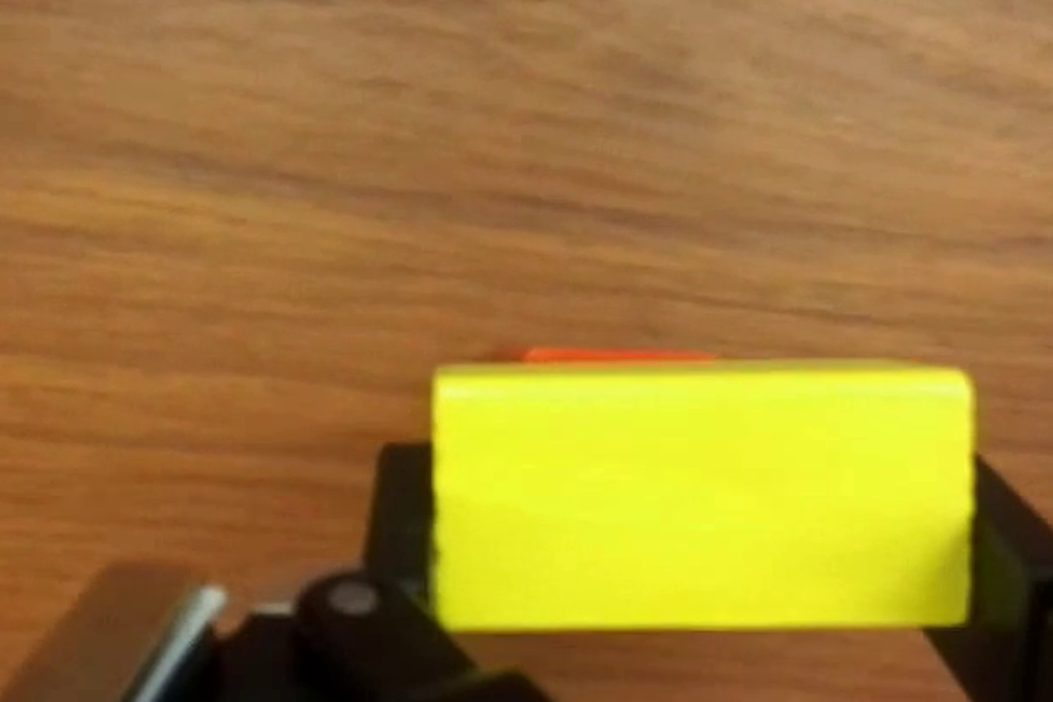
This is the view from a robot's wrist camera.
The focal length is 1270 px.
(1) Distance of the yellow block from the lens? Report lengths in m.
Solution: 0.142 metres.
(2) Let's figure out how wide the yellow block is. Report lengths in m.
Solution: 0.031 metres.
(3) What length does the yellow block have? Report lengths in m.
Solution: 0.061 metres.
